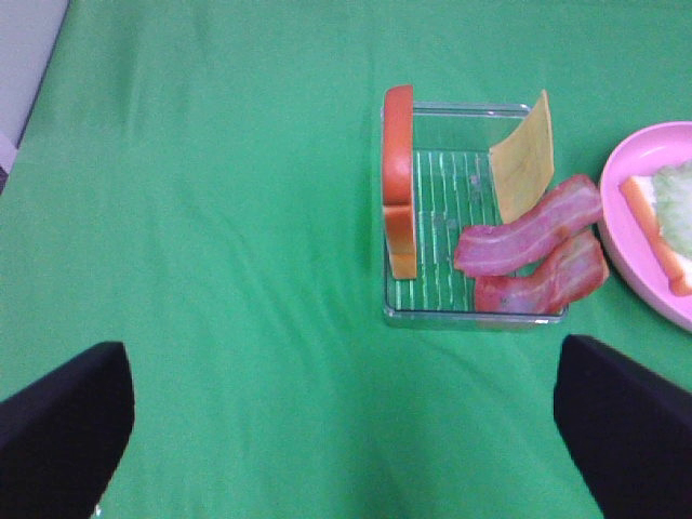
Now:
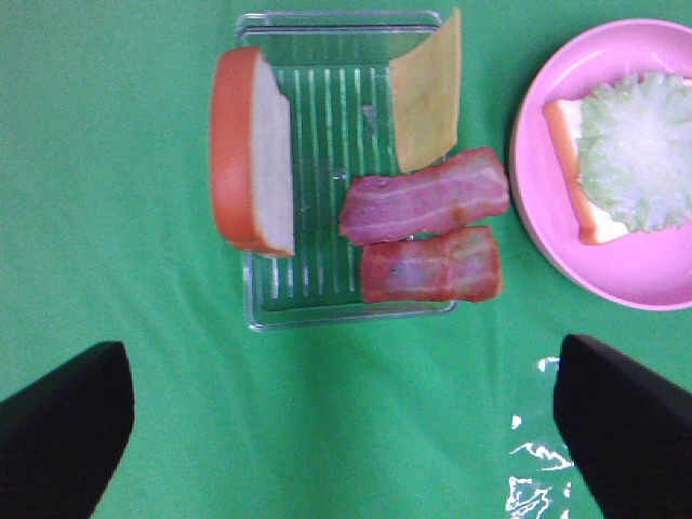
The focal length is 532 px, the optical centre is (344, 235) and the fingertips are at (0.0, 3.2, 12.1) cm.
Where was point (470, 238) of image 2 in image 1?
[574, 244]
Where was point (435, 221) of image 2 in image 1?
[539, 248]
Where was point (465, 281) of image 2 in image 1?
[573, 283]
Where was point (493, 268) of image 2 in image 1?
[597, 261]
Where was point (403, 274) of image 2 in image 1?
[512, 305]
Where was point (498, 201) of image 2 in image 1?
[595, 210]
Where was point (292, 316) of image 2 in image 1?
[416, 315]
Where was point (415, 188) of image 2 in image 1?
[519, 230]
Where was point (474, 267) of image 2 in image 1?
[580, 267]
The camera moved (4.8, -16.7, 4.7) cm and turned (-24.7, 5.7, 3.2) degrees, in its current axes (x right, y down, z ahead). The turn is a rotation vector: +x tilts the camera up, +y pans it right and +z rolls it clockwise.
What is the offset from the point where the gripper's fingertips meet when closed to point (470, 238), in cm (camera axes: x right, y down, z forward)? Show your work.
Match in image 1: (574, 244)
Lens distortion: small
With the camera's turn undone = (574, 244) rotated by (24.7, -5.7, -3.2) degrees = (525, -7)
Disparity in y = -7 − 238 = -245 px
Pixels from centre = -7 − 235 = -242 px
Depth = (focal length × move down − pixels from centre × move ahead) / disparity = (532 × (-16.7) − (-242) × 4.7) / (-245) = (-8884.4 − (-1137.4)) / (-245) = -7747 / (-245) = 31.6 cm
Right of the camera = (x − centre x) × depth / focal length = (470 − 344) × 31.6 / 532 = 7.5 cm
Down from the camera = (y − centre y) × depth / focal length = (238 − 235) × 31.6 / 532 = 0.2 cm
From the fingertips = (right, down, depth) − fingertips = (7.5, 0.2, 31.6) − (0.0, 3.2, 12.1) = (7.5, -3.0, 19.5) cm
Would the fingertips close on that exact spot? no
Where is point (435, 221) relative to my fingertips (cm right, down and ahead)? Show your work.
Match in image 1: (539, 248)
Lens distortion: small
With the camera's turn undone = (539, 248) rotated by (24.7, -5.7, -3.2) degrees = (489, -1)
Disparity in y = -1 − 221 = -222 px
Pixels from centre = -1 − 235 = -236 px
Depth = (focal length × move down − pixels from centre × move ahead) / disparity = (532 × (-16.7) − (-236) × 4.7) / (-222) = (-8884.4 − (-1109.2)) / (-222) = -7775.2 / (-222) = 35.0 cm
Right of the camera = (x − centre x) × depth / focal length = (435 − 344) × 35.0 / 532 = 6.0 cm
Down from the camera = (y − centre y) × depth / focal length = (221 − 235) × 35.0 / 532 = -0.9 cm
From the fingertips = (right, down, depth) − fingertips = (6.0, -0.9, 35.0) − (0.0, 3.2, 12.1) = (6.0, -4.1, 22.9) cm
Would the fingertips close on that exact spot? no
